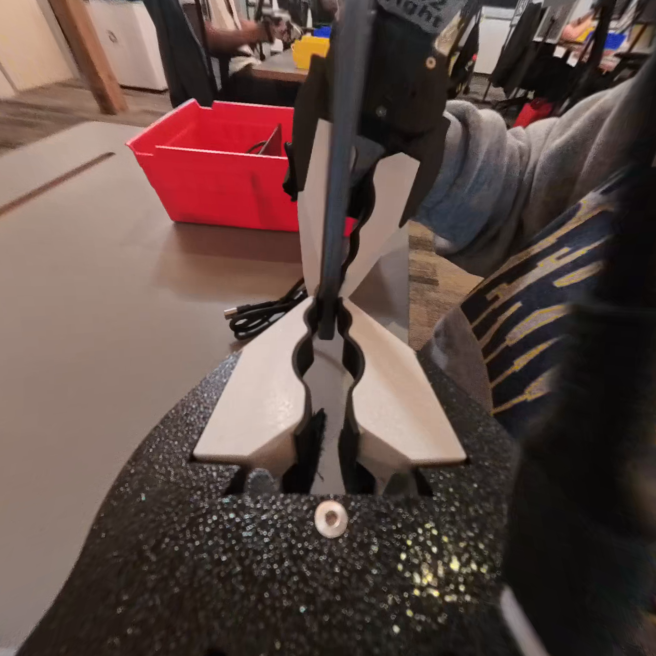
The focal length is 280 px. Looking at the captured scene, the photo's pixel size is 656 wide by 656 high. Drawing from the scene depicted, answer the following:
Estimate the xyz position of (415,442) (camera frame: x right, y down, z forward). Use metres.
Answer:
(0.021, 0.028, 0.067)

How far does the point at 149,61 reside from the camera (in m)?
3.158

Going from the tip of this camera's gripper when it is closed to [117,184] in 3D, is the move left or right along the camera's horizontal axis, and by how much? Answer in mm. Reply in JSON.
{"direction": "left", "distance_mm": 359}

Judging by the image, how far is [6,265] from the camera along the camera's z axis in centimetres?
32.8

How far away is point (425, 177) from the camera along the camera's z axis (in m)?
0.169

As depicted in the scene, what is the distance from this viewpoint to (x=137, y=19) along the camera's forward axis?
2.914m

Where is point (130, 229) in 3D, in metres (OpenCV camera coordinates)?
(-0.280, -0.140, 0.390)

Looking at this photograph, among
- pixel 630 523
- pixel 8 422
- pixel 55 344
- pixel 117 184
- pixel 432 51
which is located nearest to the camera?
pixel 630 523

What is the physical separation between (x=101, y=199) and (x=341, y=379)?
485mm

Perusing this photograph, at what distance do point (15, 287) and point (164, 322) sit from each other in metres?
0.183

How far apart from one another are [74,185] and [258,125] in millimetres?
323

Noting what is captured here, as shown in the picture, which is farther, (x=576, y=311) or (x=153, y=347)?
(x=153, y=347)

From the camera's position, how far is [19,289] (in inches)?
12.03

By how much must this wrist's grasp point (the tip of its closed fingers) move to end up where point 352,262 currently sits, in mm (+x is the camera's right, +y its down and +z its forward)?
(14, -24, 12)

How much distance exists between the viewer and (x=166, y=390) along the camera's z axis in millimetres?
241

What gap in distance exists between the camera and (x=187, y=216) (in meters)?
0.394

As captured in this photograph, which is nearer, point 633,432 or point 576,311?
point 633,432

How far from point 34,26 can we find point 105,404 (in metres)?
5.412

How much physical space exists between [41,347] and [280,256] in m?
0.261

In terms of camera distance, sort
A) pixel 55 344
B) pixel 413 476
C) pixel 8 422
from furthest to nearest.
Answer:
pixel 55 344
pixel 8 422
pixel 413 476

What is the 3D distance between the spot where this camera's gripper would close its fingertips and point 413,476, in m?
0.104

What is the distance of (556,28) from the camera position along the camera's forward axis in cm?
264.2

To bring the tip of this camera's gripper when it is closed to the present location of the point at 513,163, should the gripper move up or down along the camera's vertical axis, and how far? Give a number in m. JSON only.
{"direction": "up", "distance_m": 0.155}

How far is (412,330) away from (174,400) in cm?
112.0

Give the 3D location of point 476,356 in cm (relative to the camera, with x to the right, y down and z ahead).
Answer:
(13.7, 2.7, 25.5)

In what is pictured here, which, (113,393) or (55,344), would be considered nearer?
(113,393)

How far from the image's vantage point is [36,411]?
22.3 centimetres
